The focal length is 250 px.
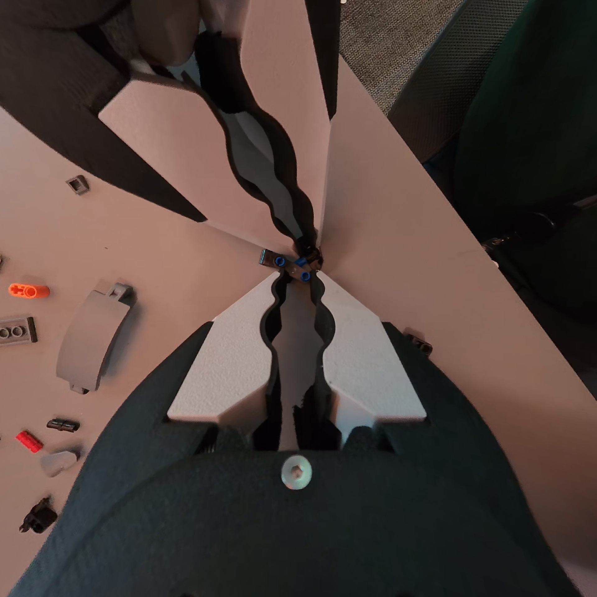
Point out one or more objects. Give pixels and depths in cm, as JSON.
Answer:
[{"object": "beam", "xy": [292, 266], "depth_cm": 14.7}]

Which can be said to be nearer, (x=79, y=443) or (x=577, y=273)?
(x=79, y=443)

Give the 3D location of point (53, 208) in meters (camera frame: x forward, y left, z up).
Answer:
(0.150, 0.147, 0.054)

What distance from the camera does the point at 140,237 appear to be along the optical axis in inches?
5.99

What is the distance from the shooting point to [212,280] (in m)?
0.155

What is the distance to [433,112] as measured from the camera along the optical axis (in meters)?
0.282

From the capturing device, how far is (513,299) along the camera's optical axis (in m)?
0.159

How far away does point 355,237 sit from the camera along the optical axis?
6.11 inches

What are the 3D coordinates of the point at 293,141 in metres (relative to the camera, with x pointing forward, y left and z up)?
(0.091, 0.002, 0.057)

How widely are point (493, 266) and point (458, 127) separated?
22.2cm

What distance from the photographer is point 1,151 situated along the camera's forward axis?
0.147 meters

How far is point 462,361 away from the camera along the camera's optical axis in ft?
0.531

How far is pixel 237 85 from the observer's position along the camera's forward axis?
7.7 centimetres

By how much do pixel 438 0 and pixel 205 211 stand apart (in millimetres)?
1438

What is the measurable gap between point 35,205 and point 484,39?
447 millimetres

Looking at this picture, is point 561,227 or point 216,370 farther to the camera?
point 561,227

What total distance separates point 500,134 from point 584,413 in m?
0.221

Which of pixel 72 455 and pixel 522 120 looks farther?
pixel 522 120
